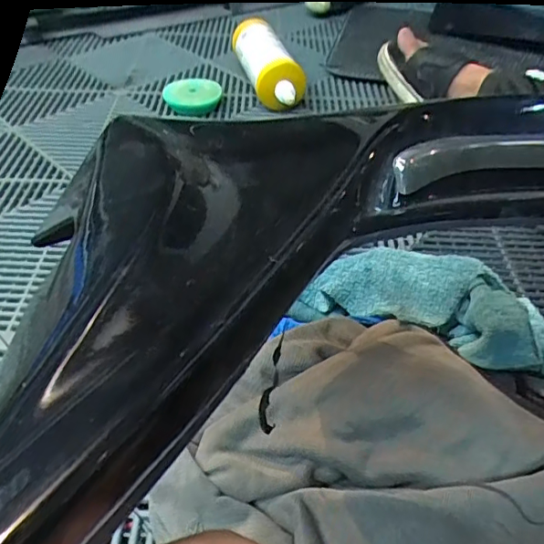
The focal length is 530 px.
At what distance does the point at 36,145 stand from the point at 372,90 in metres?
0.581

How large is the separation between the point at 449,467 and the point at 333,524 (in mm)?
93

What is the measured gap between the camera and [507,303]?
1.491 feet

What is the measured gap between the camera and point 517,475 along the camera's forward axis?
379 millimetres

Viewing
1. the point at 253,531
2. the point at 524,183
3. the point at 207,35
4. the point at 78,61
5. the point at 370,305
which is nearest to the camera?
the point at 524,183

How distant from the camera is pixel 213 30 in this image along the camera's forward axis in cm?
144.5

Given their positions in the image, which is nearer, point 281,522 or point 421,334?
point 281,522

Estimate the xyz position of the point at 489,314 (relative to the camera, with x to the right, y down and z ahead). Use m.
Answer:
(0.179, 0.035, 0.437)

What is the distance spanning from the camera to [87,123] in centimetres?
86.0

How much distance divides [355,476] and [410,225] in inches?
9.62

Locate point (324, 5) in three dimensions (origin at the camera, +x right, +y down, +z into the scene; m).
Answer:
(0.115, -0.587, 1.167)

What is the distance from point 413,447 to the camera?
1.284 feet

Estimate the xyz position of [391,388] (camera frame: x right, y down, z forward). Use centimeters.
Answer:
(9.3, 9.0, 41.3)

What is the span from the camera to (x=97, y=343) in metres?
0.131

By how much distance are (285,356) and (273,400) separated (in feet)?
0.178

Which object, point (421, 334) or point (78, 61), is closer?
point (421, 334)

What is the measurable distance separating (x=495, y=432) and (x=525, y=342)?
81 millimetres

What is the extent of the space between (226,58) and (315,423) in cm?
83.4

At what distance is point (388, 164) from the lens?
9.53 inches

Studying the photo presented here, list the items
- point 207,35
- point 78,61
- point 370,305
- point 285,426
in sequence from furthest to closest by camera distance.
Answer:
point 207,35 > point 78,61 > point 370,305 > point 285,426

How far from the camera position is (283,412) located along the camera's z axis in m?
0.427

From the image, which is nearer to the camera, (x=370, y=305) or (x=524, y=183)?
(x=524, y=183)

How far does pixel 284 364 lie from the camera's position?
1.563 feet
